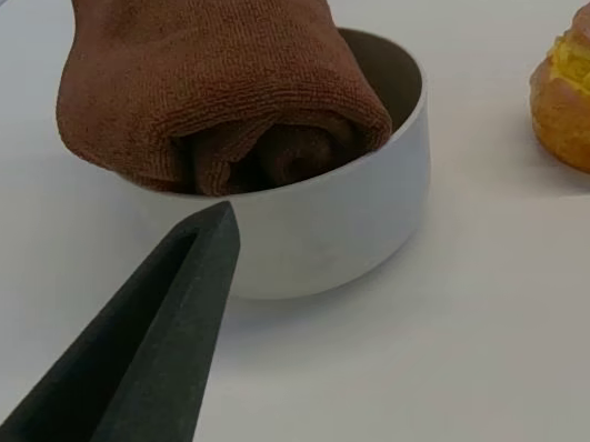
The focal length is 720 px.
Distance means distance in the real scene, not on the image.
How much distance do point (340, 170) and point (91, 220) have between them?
5.76 inches

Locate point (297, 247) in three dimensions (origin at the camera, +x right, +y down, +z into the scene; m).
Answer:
(0.002, 0.008, 0.227)

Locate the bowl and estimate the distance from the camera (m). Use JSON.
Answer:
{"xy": [346, 220], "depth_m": 0.225}

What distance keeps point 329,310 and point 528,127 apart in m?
0.131

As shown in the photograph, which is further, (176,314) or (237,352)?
(237,352)

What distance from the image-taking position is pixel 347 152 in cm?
22.8

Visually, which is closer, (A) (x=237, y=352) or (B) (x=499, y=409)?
(B) (x=499, y=409)

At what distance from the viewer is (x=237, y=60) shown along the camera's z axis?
21.1cm

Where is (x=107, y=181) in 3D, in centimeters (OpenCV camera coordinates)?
(-8.1, -1.7, 34.5)

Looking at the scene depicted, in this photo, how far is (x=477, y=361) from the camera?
0.216m

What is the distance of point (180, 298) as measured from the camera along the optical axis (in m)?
0.100

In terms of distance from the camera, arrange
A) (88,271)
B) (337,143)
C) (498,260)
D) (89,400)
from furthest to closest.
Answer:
(88,271) → (498,260) → (337,143) → (89,400)

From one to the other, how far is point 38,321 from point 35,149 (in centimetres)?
12.6

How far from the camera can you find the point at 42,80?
0.441 metres

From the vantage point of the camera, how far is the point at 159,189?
22.4 cm

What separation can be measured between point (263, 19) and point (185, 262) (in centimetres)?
13.0

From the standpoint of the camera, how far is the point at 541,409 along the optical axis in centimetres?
19.7

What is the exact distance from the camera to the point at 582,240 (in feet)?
0.804
